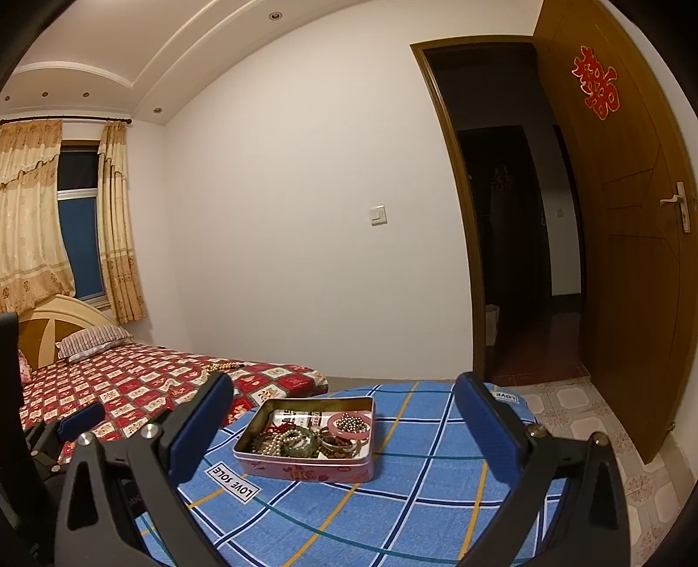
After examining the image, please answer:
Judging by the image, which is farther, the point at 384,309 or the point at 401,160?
the point at 384,309

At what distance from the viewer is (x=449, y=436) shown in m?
0.332

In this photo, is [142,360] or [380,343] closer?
[142,360]

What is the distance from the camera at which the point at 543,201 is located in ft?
6.985

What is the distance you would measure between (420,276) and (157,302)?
7.307 feet

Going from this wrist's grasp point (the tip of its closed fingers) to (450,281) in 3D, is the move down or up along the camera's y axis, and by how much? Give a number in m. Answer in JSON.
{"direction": "up", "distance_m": 0.120}

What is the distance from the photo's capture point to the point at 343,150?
1.353m

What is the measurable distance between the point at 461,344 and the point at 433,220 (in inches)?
26.59

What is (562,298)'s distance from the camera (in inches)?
88.71

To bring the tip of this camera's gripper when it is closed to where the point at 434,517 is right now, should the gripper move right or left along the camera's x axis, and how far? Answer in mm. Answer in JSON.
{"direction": "right", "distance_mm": 102}

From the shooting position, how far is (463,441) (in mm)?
313

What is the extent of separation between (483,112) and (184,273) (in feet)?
11.685

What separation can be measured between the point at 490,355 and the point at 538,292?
130.5 centimetres

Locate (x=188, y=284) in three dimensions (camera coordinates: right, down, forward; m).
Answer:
(-1.384, -0.121, 2.153)

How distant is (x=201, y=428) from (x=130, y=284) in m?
2.370

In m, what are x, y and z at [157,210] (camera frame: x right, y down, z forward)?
(-1.781, -0.846, 2.055)

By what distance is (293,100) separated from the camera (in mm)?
1387

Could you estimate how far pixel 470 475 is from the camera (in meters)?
0.248

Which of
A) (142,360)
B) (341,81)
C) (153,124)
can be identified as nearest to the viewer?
(142,360)

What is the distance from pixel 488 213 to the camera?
241.3 centimetres

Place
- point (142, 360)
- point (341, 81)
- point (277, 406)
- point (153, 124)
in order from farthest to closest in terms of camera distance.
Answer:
point (153, 124) → point (341, 81) → point (142, 360) → point (277, 406)

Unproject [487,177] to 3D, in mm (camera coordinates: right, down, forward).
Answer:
(1565, -1279, 2327)

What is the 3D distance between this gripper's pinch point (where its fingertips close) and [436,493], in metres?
0.251

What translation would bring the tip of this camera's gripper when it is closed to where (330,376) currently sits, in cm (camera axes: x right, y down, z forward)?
(-6.7, 48.1, 157.8)

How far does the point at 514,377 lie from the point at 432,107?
1.653 m

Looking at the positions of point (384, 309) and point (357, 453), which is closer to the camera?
point (357, 453)

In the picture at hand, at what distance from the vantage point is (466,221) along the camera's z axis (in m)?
1.182
